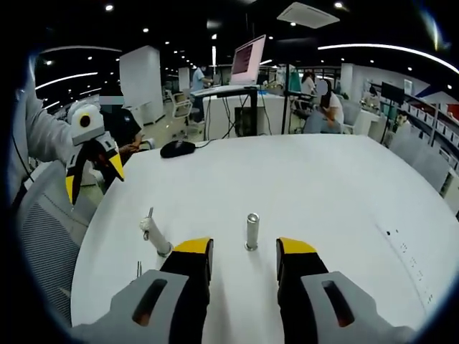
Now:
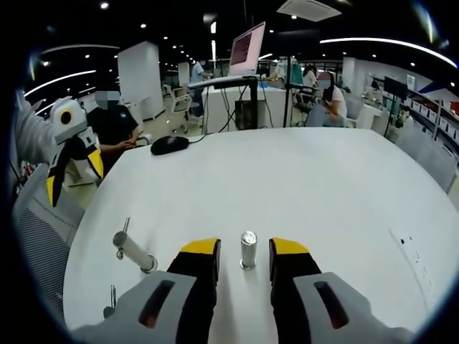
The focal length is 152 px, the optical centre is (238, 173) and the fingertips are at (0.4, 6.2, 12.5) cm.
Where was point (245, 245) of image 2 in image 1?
[250, 223]
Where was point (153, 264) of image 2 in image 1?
[169, 248]
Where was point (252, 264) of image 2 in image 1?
[255, 246]
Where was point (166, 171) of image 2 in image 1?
[175, 173]
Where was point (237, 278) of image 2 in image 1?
[238, 263]
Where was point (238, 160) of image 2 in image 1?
[241, 164]
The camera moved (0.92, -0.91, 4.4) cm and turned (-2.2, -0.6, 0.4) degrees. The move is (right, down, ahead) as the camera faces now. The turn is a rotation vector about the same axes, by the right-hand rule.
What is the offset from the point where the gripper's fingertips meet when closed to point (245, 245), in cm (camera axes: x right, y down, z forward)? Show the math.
In image 1: (250, 223)
Lens distortion: too large to triangulate
Depth by eye ≈ 11.2 cm
Right of the camera ≈ 0.5 cm
Down from the camera ≈ 5.7 cm
Offset = (right, down, depth) - fingertips = (0.5, 5.7, 11.2) - (0.4, 6.2, 12.5) = (0.1, -0.5, -1.3) cm
Between the fingers? yes
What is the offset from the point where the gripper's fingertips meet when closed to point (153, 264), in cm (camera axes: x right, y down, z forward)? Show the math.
In image 1: (169, 248)
Lens distortion: too large to triangulate
Depth by eye ≈ 13.7 cm
Right of the camera ≈ -10.2 cm
Down from the camera ≈ 10.8 cm
Offset = (right, down, depth) - fingertips = (-10.2, 10.8, 13.7) - (0.4, 6.2, 12.5) = (-10.6, 4.6, 1.2) cm
Between the fingers? no
